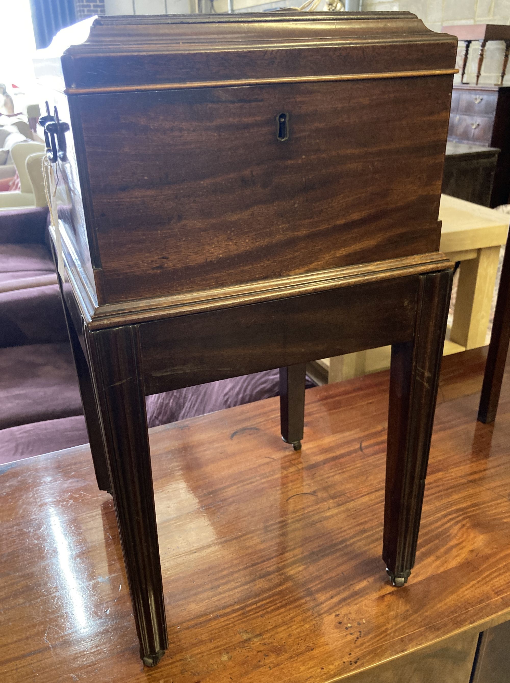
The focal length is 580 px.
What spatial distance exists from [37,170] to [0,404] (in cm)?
168

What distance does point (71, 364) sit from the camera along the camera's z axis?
6.04 feet

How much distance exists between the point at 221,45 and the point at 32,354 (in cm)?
154

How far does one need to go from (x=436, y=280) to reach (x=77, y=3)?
6994mm

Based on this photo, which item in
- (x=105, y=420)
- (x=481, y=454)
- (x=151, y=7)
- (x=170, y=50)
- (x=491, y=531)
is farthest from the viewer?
(x=151, y=7)

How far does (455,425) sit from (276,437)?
0.40m

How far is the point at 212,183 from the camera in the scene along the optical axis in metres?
0.61

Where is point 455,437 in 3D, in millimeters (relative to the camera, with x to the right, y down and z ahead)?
(435, 209, 1258)

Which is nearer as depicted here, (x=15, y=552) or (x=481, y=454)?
(x=15, y=552)

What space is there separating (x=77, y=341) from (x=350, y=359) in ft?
2.53

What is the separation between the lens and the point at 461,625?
0.83 meters

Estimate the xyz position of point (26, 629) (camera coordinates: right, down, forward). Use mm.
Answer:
(-338, 426, 855)

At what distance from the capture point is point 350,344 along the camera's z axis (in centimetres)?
75

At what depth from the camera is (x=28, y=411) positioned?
1562 mm

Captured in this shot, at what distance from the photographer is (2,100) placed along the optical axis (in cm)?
423

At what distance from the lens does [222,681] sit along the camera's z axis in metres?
0.77

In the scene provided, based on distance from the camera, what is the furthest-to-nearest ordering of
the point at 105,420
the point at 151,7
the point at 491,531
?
the point at 151,7 → the point at 491,531 → the point at 105,420

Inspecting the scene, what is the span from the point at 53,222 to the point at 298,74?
0.45 m

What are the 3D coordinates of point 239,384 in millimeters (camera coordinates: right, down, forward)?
(-43, 121, 1636)

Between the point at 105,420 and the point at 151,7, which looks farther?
the point at 151,7

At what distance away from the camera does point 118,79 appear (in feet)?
1.78

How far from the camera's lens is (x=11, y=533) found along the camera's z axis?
1.04 meters

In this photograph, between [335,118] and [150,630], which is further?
[150,630]
